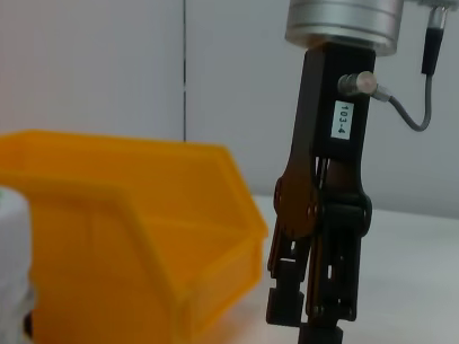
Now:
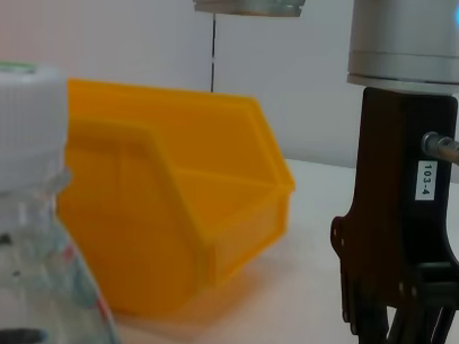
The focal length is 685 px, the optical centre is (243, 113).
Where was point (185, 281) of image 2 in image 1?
[161, 337]
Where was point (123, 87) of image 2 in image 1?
[95, 138]
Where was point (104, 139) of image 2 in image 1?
[76, 198]
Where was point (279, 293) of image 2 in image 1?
[255, 341]
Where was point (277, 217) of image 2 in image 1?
[252, 264]
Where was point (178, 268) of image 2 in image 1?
[153, 325]
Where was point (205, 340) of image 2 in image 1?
out of view
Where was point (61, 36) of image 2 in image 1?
[32, 86]
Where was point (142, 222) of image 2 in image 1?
[116, 280]
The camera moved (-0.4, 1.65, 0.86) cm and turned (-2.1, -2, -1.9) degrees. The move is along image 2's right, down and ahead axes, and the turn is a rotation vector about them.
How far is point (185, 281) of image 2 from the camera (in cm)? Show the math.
Match in image 1: (161, 337)
Lens distortion: small
Corrected for the turn = (161, 337) rotated by (2.1, 2, 1.9) degrees = (179, 306)
Shift in y = 306 - 281 = 25 px
Pixels from centre = 306 - 113 = 193 px
Depth = (focal length * move down - pixels from centre * move ahead) / shift = (685 * 1.65 - 193 * 0.86) / 25 = (1130.25 - 165.98) / 25 = 964.27 / 25 = 38.6 cm
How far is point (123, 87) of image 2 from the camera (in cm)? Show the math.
Match in image 1: (95, 138)
Lens distortion: small
Corrected for the turn = (95, 138) rotated by (2.1, 2, 1.9) degrees = (120, 108)
Shift in y = 108 - 87 = 21 px
Pixels from centre = 108 - 113 = -5 px
Depth = (focal length * move down - pixels from centre * move ahead) / shift = (685 * 1.65 - (-5) * 0.86) / 21 = (1130.25 - (-4.3)) / 21 = 1134.55 / 21 = 54.0 cm
